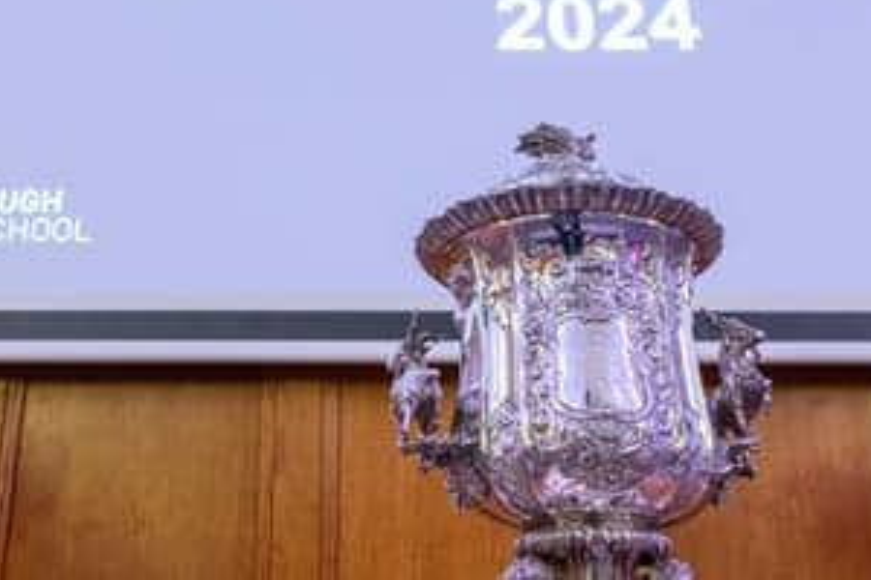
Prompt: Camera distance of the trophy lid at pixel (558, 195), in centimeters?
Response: about 156 cm

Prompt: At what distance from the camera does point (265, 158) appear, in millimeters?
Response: about 2014 mm

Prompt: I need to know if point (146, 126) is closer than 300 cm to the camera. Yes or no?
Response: yes

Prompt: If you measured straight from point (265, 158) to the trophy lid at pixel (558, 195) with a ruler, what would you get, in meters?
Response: about 0.57 m

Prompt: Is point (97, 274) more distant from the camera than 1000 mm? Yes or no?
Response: yes

